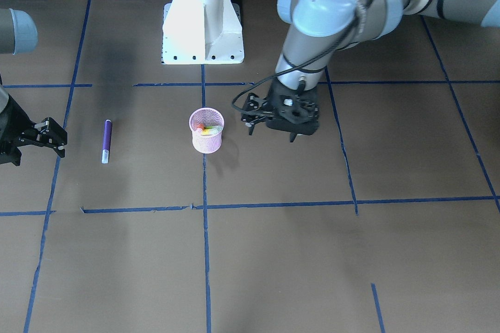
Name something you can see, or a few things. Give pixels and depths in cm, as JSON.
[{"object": "purple highlighter pen", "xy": [107, 145], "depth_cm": 88.1}]
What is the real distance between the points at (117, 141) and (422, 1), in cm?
82.1
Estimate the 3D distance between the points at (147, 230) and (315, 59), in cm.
56.3
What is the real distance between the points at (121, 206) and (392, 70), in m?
0.951
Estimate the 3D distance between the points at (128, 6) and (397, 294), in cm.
120.8
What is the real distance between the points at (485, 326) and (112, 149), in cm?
102.4
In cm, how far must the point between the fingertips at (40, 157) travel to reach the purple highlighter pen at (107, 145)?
22.4
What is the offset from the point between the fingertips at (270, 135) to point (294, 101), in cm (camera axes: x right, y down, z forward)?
2.1, -4.4, -14.6
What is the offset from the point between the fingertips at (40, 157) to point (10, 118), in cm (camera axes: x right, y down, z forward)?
3.3, -6.0, -14.2
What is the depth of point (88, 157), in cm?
87.8
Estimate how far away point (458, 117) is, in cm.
98.5
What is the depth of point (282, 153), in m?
0.910
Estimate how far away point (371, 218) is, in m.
0.844
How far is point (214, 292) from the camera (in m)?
0.752
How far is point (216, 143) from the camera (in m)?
0.889
